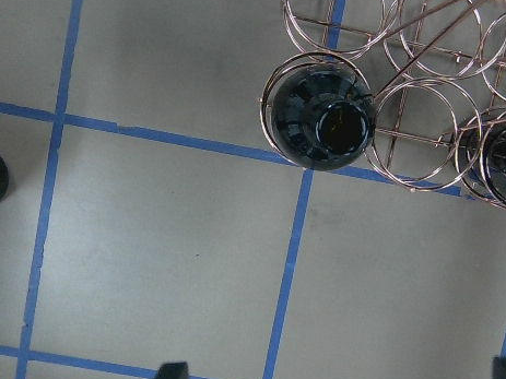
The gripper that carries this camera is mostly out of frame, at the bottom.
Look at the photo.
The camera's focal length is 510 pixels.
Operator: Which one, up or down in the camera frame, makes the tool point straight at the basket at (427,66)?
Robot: Up.
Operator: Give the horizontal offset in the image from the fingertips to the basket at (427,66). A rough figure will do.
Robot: Right: 11 centimeters.
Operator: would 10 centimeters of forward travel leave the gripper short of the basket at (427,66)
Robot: Yes.
